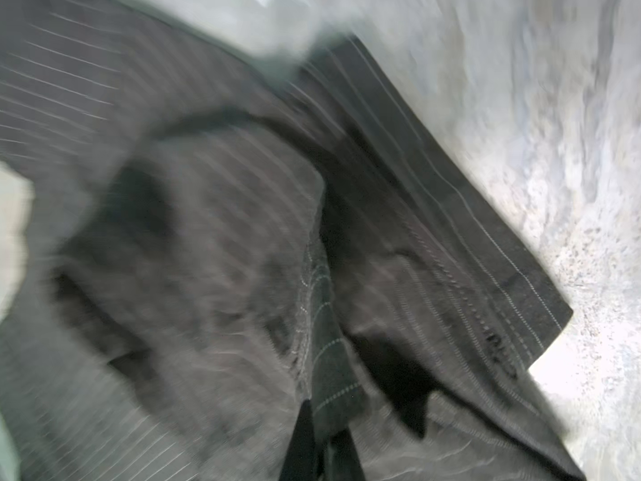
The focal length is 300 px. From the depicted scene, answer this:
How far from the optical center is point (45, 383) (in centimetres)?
36.3

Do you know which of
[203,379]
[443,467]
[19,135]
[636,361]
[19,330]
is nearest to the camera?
[636,361]

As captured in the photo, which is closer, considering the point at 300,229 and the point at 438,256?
the point at 438,256

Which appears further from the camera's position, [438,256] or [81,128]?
[81,128]

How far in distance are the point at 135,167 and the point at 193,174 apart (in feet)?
0.20

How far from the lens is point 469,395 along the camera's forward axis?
16.1 centimetres

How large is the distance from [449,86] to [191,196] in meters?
0.17

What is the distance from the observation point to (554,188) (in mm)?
138

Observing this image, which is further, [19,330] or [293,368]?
[19,330]

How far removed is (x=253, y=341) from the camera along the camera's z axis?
0.21 m

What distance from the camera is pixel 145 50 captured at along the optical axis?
0.21 metres

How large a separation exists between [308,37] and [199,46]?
0.08 metres

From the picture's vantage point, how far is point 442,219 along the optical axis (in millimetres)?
155

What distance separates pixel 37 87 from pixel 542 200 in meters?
0.38

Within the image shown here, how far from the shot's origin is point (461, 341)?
0.527 ft

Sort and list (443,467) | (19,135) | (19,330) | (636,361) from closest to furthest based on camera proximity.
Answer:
(636,361) → (443,467) → (19,135) → (19,330)

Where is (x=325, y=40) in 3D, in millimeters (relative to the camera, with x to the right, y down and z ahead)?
(3, -101, 164)

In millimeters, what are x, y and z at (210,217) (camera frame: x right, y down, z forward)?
(-74, -14, 204)

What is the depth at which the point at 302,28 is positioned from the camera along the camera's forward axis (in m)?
0.17

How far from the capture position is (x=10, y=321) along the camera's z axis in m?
0.37

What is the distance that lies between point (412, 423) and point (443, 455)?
0.071 feet

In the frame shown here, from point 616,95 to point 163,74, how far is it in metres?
0.25

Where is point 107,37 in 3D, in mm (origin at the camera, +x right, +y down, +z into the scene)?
(-154, -137, 218)
